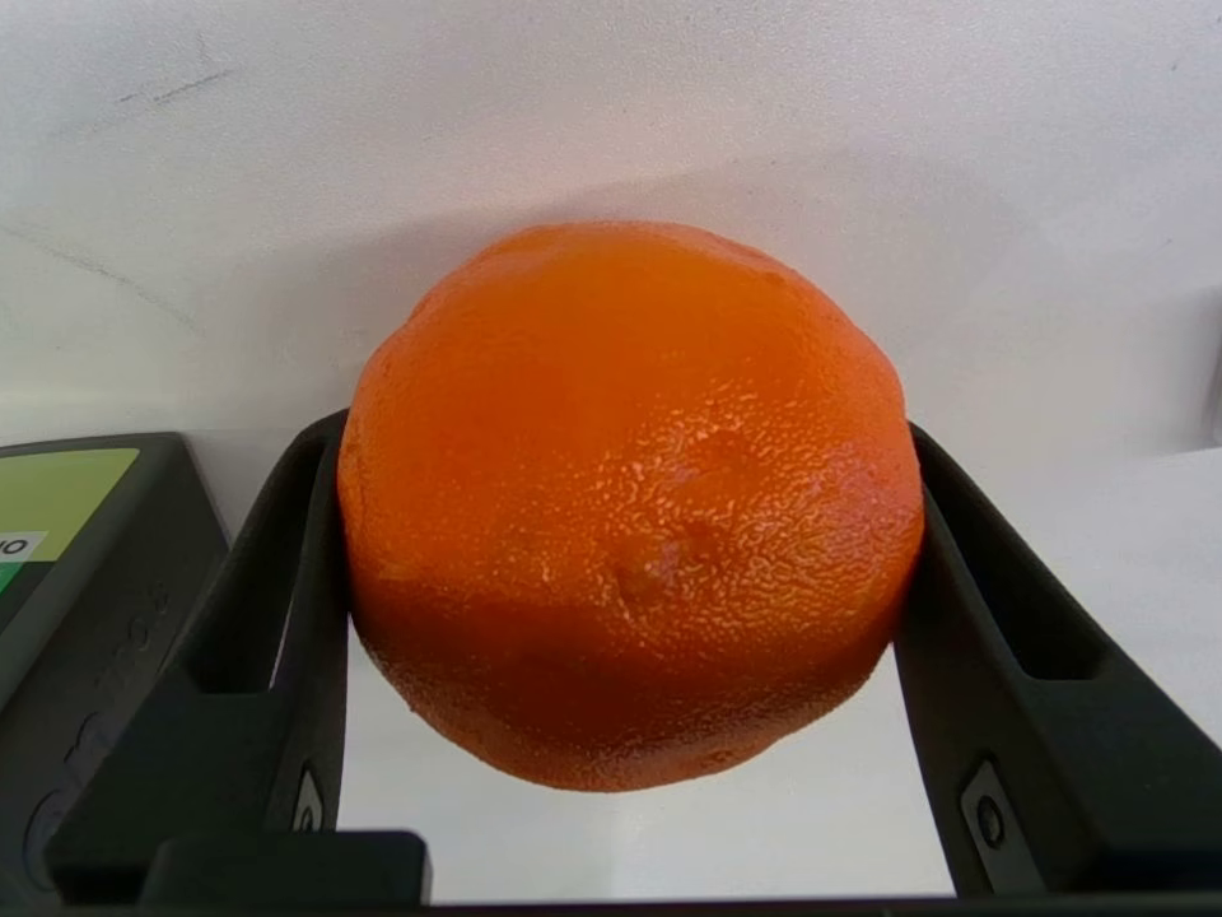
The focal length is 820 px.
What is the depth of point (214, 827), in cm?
6.5
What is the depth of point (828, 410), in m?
0.085
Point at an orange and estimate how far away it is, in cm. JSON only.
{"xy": [628, 503], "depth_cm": 7.9}
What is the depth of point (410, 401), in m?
0.087
